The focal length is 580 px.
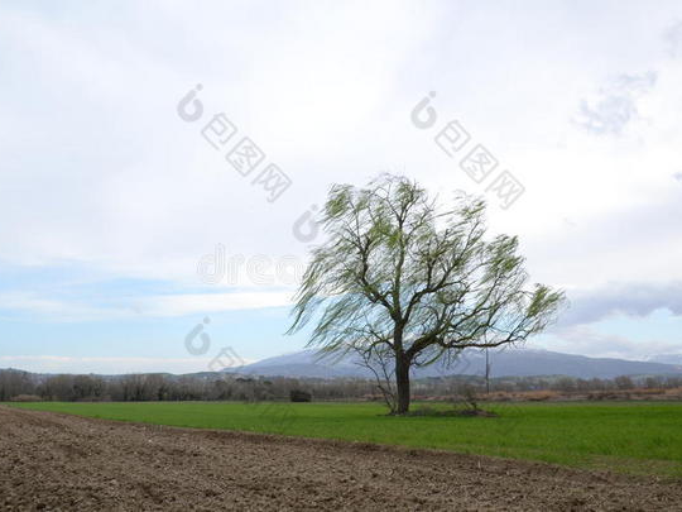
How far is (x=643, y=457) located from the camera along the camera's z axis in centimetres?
1281

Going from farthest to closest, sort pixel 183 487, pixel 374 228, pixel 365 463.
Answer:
pixel 374 228, pixel 365 463, pixel 183 487

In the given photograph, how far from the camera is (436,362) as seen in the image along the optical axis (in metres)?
32.0

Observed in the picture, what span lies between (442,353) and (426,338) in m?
1.36

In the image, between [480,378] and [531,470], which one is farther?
[480,378]

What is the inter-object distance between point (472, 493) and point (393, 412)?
937 inches

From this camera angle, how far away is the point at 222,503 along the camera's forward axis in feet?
29.5

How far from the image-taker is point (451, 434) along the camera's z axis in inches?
736

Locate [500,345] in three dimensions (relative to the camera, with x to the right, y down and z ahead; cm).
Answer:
(857, 481, 3086)

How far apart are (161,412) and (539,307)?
2794 centimetres

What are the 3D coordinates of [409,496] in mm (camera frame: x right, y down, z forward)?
(1110, 3863, 9279)

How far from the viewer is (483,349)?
31352mm

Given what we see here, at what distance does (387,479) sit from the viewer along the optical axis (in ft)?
35.4

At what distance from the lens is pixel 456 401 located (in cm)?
3177

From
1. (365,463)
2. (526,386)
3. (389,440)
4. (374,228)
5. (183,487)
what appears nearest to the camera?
(183,487)

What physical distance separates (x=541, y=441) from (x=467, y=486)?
6.64 m

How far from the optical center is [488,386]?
32.1m

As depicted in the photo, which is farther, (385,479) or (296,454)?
(296,454)

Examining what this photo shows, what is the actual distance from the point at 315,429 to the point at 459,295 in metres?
12.1

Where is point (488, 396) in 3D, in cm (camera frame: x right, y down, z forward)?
(891, 849, 3486)

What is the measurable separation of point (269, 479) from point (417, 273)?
2177 centimetres

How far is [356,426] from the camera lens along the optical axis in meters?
23.6
